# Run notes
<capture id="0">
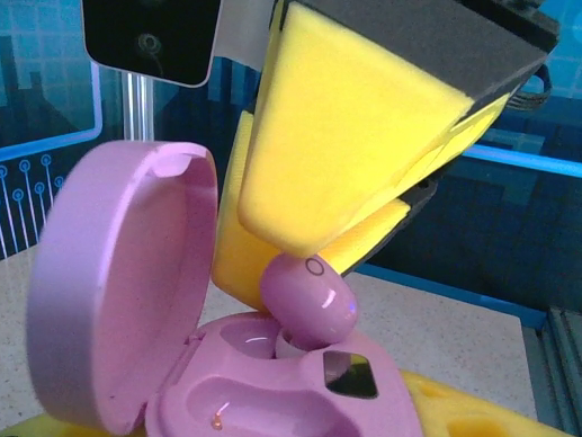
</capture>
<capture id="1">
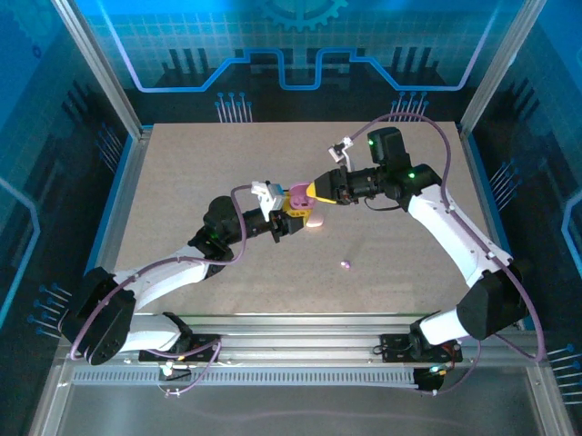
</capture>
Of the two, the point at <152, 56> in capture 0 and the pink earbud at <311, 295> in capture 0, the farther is the point at <152, 56> in capture 0.
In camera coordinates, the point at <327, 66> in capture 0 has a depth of 7.1 centimeters.
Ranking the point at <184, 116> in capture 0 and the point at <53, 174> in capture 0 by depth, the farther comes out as the point at <184, 116> in capture 0.
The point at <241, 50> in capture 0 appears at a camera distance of 15.6 centimeters.
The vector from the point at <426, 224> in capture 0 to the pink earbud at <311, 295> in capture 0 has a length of 63.5 centimeters.
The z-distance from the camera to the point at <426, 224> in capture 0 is 67.9 centimeters.
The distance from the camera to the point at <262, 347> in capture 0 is 8.2 centimeters.
